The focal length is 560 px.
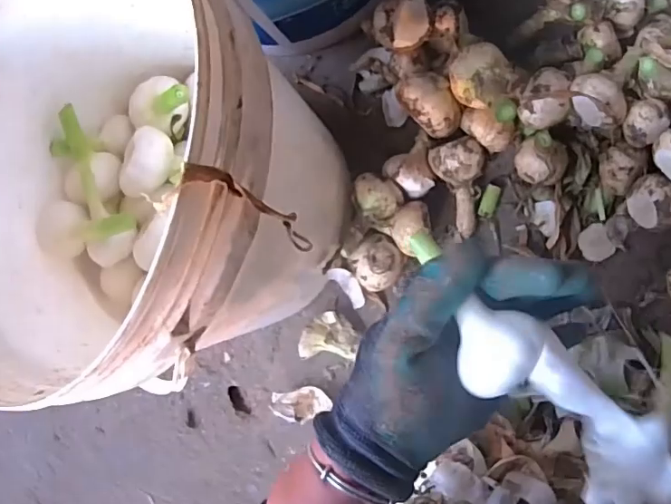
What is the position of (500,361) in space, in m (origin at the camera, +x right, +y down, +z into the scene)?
(0.081, 0.055, 0.267)

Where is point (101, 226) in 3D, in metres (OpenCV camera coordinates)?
(-0.215, -0.024, 0.479)

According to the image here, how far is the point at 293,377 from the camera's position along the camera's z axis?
0.60 m

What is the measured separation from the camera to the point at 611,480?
0.24 meters

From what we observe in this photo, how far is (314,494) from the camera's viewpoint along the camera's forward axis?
0.948 feet

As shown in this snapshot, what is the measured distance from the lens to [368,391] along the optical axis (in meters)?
0.28

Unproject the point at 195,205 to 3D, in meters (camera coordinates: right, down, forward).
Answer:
(-0.063, -0.021, 0.246)

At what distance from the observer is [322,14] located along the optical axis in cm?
53.7

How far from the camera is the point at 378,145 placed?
1.866 feet

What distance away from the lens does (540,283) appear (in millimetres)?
263

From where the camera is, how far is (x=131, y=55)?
1.519 ft

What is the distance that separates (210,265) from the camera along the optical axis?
27.6 cm
